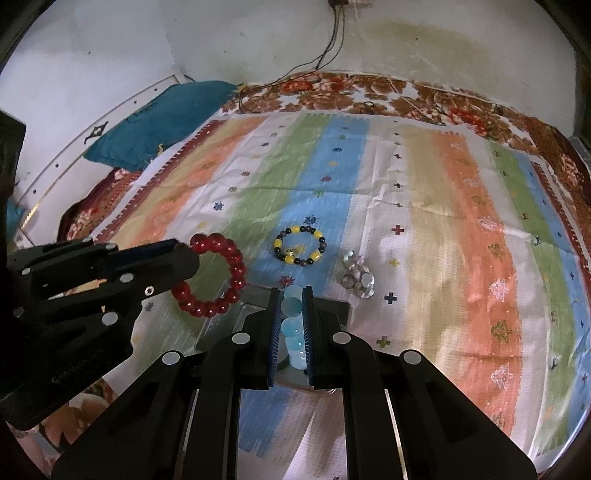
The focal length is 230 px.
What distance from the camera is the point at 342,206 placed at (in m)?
0.380

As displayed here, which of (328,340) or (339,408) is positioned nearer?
(328,340)

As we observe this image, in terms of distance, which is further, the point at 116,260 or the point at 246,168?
the point at 246,168

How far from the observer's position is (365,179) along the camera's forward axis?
1.368 ft

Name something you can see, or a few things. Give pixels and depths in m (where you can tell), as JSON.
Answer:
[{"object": "light blue bead bracelet", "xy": [294, 325]}, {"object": "shiny metal tray", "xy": [222, 325], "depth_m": 0.245}]

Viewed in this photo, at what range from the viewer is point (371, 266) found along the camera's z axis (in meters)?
0.302

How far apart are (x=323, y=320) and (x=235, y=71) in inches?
47.96

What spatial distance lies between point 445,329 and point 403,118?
0.642m

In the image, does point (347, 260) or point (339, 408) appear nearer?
point (339, 408)

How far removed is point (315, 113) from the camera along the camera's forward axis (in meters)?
0.662

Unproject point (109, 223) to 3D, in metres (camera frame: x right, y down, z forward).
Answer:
(-0.516, -0.049, 0.477)

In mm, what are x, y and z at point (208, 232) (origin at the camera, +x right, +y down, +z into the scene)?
(-155, -16, 387)

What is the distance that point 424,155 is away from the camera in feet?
1.481

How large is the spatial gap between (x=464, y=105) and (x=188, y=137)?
1.047 metres

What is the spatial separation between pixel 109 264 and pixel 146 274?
29 mm

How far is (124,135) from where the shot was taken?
623mm

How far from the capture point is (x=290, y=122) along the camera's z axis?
0.639m

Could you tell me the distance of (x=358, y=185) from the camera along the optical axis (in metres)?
0.409
